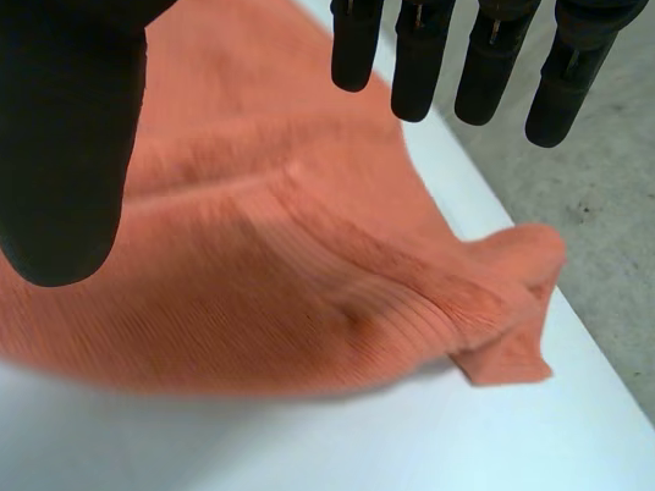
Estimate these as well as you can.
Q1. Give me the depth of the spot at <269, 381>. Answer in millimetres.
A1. 205 millimetres

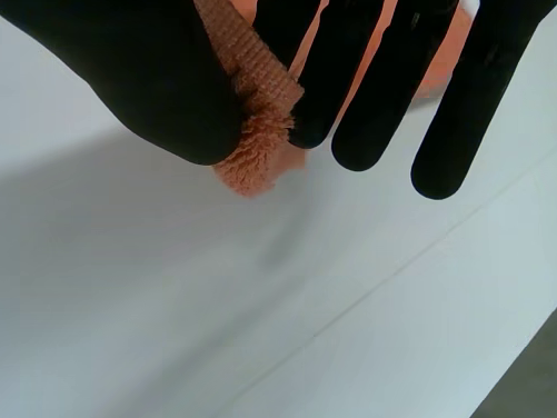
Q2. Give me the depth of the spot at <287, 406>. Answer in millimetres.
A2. 248 millimetres

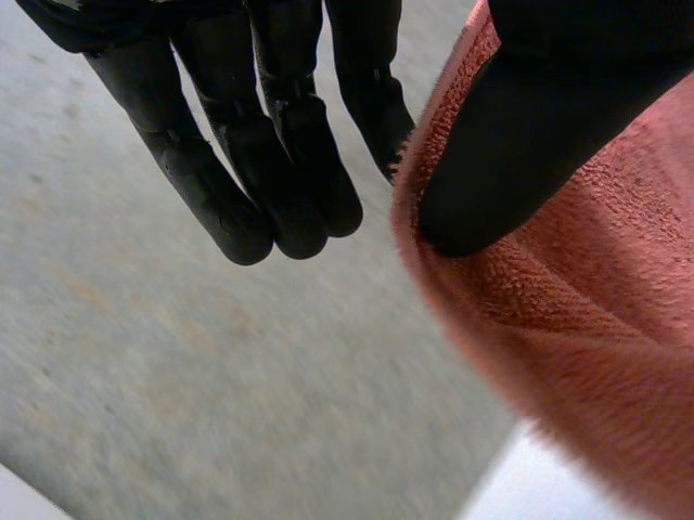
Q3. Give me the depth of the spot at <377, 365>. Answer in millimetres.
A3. 586 millimetres

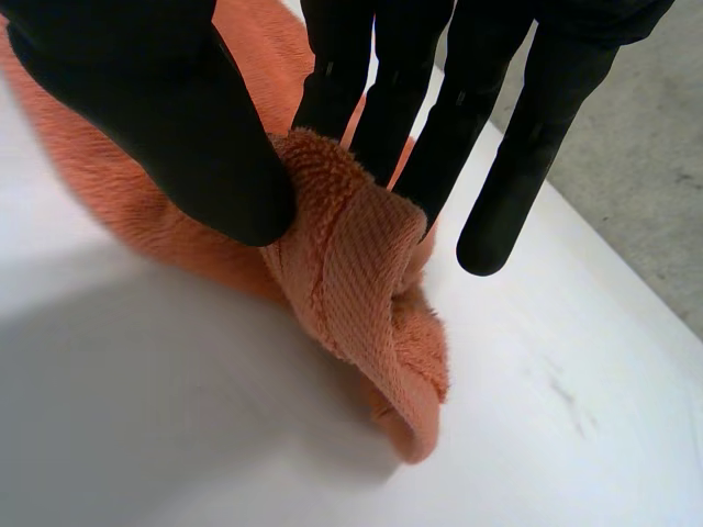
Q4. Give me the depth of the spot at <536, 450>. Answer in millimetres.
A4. 188 millimetres

